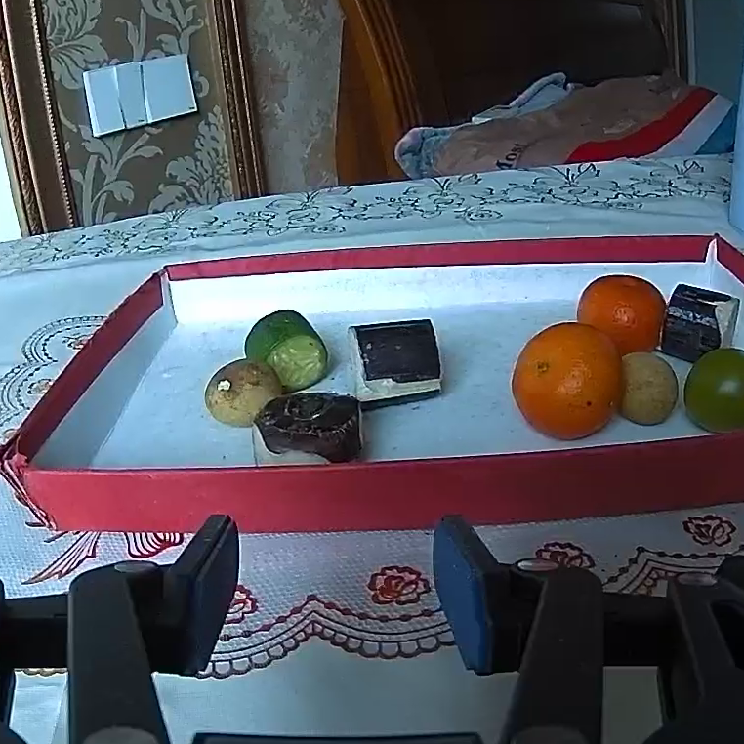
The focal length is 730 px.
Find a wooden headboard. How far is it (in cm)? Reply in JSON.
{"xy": [492, 37], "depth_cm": 148.0}
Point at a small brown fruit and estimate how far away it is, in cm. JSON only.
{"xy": [240, 391], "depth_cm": 29.3}
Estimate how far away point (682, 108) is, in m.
1.618
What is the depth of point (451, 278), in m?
0.389
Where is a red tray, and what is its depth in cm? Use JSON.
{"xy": [443, 483], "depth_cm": 22.1}
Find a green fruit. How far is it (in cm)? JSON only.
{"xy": [289, 335], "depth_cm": 31.5}
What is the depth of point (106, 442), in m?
0.303
